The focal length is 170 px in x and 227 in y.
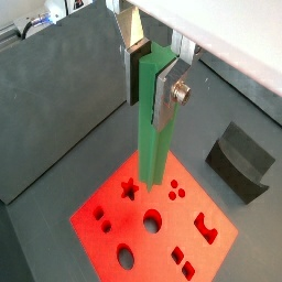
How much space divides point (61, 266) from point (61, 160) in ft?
0.595

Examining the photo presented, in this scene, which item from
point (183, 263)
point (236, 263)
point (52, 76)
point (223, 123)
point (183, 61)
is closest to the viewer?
point (183, 61)

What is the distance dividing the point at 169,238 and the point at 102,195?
0.141 m

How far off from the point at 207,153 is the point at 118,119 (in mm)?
250

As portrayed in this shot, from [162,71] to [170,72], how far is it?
0.016 m

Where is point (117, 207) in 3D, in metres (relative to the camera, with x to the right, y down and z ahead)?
(-0.040, 0.096, 0.338)

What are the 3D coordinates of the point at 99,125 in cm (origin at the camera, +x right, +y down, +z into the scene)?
(-10.5, -3.6, 47.8)

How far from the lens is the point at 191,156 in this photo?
443mm

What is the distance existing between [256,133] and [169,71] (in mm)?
478

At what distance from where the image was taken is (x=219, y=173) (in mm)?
418

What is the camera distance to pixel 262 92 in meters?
0.497

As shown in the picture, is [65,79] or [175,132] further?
[175,132]

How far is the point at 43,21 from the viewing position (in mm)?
651

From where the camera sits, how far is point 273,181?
420 millimetres

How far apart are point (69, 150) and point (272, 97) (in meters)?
0.570

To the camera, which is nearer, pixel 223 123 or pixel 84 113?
pixel 84 113

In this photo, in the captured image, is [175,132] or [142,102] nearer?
[142,102]

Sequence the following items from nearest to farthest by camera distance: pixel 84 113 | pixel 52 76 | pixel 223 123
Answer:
pixel 52 76 → pixel 84 113 → pixel 223 123

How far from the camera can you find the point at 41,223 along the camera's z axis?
1.210 ft

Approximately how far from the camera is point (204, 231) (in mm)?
336

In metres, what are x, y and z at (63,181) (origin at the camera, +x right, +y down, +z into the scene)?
(-0.177, 0.070, 0.409)

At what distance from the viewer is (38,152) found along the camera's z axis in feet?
1.312

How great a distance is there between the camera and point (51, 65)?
0.395 meters
